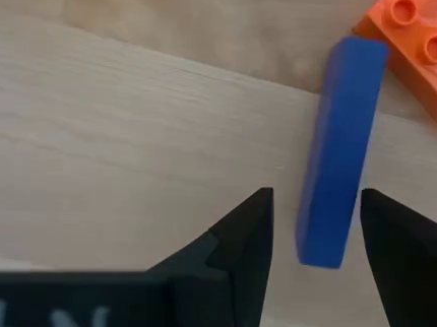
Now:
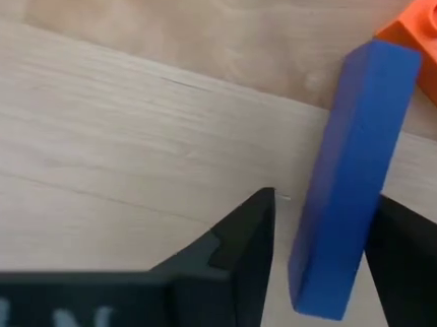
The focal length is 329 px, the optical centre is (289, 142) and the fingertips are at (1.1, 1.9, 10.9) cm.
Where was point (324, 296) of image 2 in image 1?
[323, 249]
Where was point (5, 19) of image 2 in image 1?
[45, 20]
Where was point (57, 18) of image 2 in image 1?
[86, 20]
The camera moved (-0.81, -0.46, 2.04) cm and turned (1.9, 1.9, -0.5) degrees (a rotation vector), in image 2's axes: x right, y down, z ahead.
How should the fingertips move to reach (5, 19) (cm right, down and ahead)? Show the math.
Match in image 1: (45, 20)
Lens distortion: small
With the camera's turn undone = (45, 20) rotated by (-1.9, -1.9, 0.5) degrees = (32, 27)
Shift in x = 32 − 5 = 27 px
Pixels from centre = 32 − 289 = -257 px
Depth = (focal length × move right − pixels from centre × move ahead) ÷ shift = (329 × (-0.81) − (-257) × 2.04) ÷ 27 = (-266.49 − (-524.28)) ÷ 27 = 257.79 ÷ 27 = 9.5 cm
Right of the camera = (x − centre x) × depth ÷ focal length = (5 − 289) × 9.5 ÷ 329 = -8.2 cm
Down from the camera = (y − centre y) × depth ÷ focal length = (19 − 142) × 9.5 ÷ 329 = -3.6 cm
Offset = (right, down, depth) − fingertips = (-8.2, -3.6, 9.5) − (1.1, 1.9, 10.9) = (-9.3, -5.5, -1.4) cm
Between the fingers? no
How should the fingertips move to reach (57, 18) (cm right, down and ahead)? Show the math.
Match in image 1: (86, 20)
Lens distortion: small
With the camera's turn undone = (86, 20) rotated by (-1.9, -1.9, 0.5) degrees = (74, 28)
Shift in x = 74 − 57 = 17 px
Pixels from centre = 74 − 289 = -215 px
Depth = (focal length × move right − pixels from centre × move ahead) ÷ shift = (329 × (-0.81) − (-215) × 2.04) ÷ 17 = (-266.49 − (-438.6)) ÷ 17 = 172.11 ÷ 17 = 10.1 cm
Right of the camera = (x − centre x) × depth ÷ focal length = (57 − 289) × 10.1 ÷ 329 = -7.1 cm
Down from the camera = (y − centre y) × depth ÷ focal length = (18 − 142) × 10.1 ÷ 329 = -3.8 cm
Offset = (right, down, depth) − fingertips = (-7.1, -3.8, 10.1) − (1.1, 1.9, 10.9) = (-8.2, -5.7, -0.8) cm
Between the fingers? no
